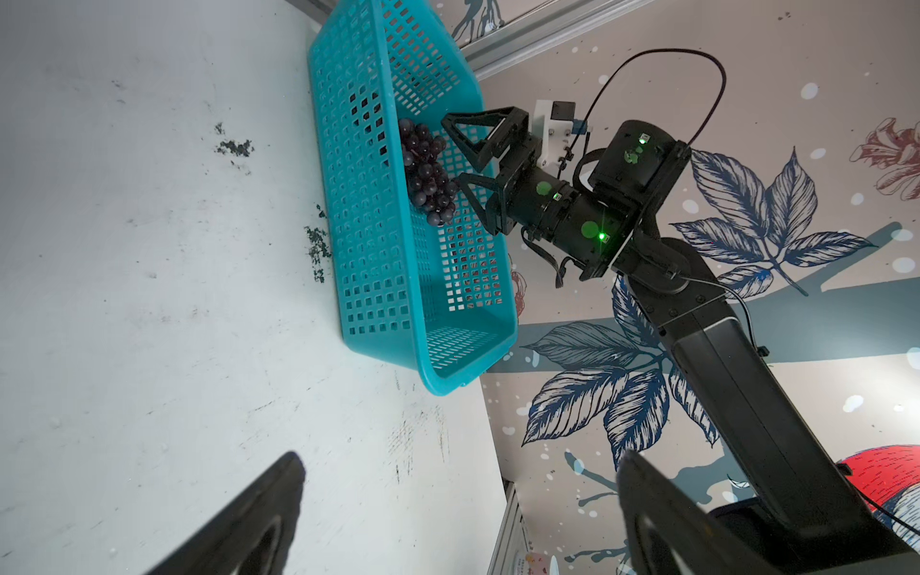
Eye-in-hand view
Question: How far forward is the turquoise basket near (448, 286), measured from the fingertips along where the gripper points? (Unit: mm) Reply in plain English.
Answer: The approach-axis offset between the TCP and the turquoise basket near (448, 286) is 359 mm.

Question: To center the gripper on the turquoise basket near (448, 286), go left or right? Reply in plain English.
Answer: Relative to the end effector, the turquoise basket near (448, 286) falls on the left.

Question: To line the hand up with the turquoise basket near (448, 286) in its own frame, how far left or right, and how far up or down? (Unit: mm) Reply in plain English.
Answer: In the end effector's frame, pointing the fingers straight at the turquoise basket near (448, 286) calls for a shift of 14 mm left and 133 mm down.

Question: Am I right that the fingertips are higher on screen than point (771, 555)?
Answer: Yes.

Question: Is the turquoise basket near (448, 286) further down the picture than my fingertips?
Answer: No.

